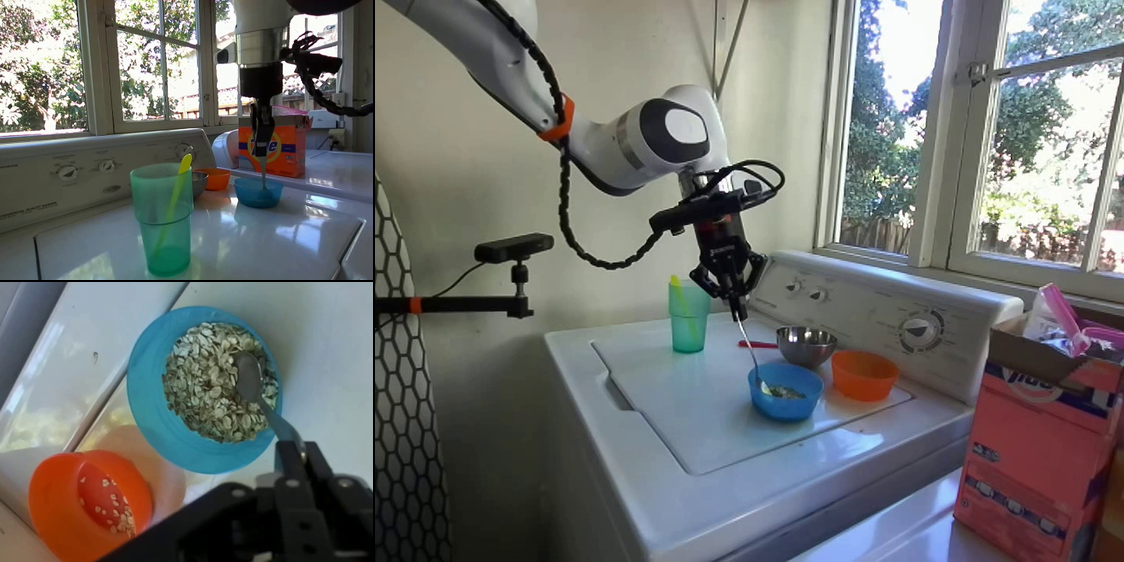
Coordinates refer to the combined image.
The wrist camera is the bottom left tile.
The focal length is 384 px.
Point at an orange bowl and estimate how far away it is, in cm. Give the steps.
Position in the image: (65, 529)
Opposite edges: (37, 532), (136, 468)
Apparent span = sqrt((136 - 37)^2 + (532 - 468)^2) = 118 px
Physical span: about 11.7 cm
Distance from the camera = focal length * physical span / apparent span = 384 * 11.7 / 118 = 38.1 cm
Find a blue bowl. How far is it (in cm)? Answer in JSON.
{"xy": [206, 459], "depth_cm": 30.7}
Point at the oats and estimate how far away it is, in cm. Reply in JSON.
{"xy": [209, 393], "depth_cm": 29.4}
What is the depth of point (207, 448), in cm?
30.7
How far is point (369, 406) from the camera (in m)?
0.281
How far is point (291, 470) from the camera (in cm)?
14.0
